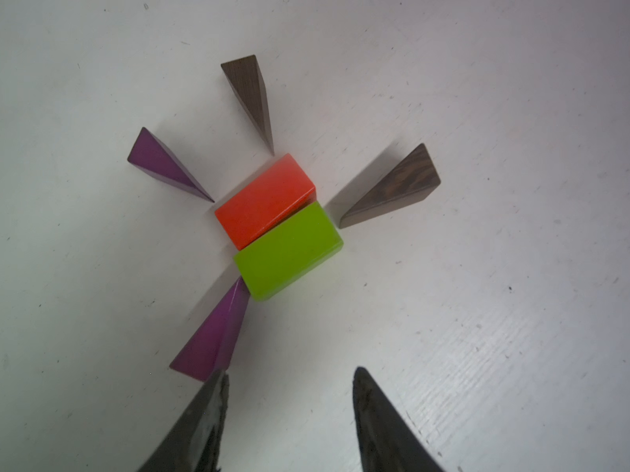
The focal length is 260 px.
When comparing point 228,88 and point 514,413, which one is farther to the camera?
point 228,88

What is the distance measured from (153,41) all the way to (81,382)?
26.6 cm

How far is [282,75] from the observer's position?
0.208m

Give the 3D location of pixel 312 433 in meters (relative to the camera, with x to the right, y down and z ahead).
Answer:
(-0.002, 0.112, 0.163)

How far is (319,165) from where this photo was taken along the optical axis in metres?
0.193

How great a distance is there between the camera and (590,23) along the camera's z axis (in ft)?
0.656

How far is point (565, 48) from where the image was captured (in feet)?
0.649

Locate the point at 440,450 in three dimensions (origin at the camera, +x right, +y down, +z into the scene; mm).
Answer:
(70, 114, 159)

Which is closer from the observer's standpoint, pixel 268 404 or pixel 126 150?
pixel 268 404

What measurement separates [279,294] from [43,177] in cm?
22.6

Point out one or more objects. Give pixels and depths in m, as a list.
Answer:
- red block (264,199): 0.161 m
- purple wedge (165,168): 0.170 m

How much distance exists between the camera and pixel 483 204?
0.182m

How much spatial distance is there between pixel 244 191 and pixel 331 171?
65mm

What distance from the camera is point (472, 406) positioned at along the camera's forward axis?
16.2cm

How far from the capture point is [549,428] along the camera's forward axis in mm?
159

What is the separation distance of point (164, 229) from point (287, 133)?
11.6 cm

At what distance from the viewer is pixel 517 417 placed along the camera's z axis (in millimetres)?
160

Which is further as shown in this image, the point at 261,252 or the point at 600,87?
the point at 600,87
